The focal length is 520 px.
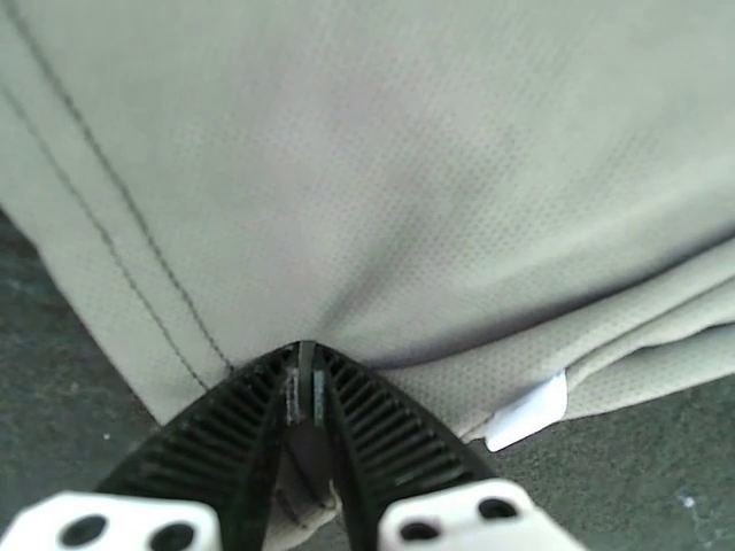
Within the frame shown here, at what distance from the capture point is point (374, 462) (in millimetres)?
106

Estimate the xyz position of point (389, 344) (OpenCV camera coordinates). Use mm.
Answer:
(10, 23, 154)

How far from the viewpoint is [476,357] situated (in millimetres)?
154

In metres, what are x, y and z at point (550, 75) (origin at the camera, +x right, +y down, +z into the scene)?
(0.047, -0.047, 0.127)

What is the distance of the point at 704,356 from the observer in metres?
0.159

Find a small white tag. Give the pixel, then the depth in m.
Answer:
(528, 417), 0.157 m

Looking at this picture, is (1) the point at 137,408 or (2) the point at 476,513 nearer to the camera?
(2) the point at 476,513

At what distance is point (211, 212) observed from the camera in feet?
0.456

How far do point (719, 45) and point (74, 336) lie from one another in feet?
0.596

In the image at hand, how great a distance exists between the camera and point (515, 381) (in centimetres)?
15.3

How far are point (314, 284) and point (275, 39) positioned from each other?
0.063 meters

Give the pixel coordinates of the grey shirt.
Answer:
[436, 172]

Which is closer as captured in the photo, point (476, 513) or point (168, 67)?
point (476, 513)

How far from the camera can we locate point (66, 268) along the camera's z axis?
0.147m

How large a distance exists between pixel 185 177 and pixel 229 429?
0.212ft

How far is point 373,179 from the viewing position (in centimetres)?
13.4

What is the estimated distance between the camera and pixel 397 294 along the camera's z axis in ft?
0.479

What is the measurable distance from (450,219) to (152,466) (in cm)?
8.9
